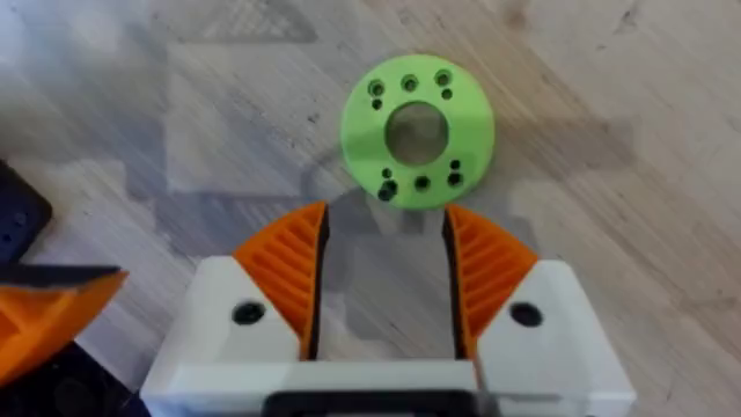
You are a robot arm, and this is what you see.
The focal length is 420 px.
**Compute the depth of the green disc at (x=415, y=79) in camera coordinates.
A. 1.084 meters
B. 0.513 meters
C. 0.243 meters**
C

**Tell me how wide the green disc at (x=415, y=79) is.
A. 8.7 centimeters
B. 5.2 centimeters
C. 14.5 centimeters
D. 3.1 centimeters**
A

